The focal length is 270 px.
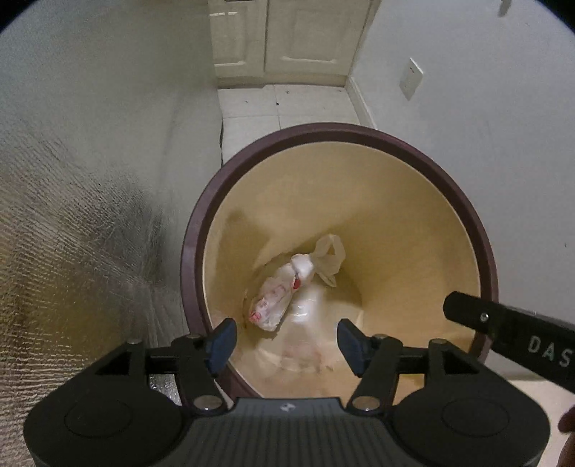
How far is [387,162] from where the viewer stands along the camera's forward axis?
23.3 centimetres

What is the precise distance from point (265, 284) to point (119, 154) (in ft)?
0.884

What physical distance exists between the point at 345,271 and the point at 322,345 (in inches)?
5.16

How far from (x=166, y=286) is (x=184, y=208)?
151 millimetres

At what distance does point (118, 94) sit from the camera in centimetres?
18.3

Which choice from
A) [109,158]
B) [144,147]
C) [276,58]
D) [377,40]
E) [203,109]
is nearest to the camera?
[109,158]

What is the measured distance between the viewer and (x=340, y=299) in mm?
442

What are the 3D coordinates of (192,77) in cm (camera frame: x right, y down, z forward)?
(-20.1, -39.4, 44.6)

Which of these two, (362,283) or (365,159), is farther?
(362,283)

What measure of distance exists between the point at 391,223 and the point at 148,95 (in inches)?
13.38

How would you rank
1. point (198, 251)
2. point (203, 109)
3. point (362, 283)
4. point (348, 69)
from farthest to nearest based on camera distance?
point (348, 69) > point (203, 109) > point (362, 283) > point (198, 251)

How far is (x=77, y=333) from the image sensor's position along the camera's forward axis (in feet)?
0.484

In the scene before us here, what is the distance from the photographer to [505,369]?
1.250 ft

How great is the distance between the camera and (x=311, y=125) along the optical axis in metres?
0.203

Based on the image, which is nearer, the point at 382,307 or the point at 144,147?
the point at 144,147

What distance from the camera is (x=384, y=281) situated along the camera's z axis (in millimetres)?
363

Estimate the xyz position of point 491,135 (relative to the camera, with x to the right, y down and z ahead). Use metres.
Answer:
(0.393, -0.243, 0.359)

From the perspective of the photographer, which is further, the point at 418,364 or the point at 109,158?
the point at 109,158

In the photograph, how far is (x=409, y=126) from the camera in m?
0.629

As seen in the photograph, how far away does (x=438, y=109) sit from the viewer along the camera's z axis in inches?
19.35

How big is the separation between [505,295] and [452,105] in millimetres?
424

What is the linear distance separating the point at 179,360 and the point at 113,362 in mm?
25

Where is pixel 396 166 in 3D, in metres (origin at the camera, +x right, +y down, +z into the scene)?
(0.106, -0.092, 0.233)
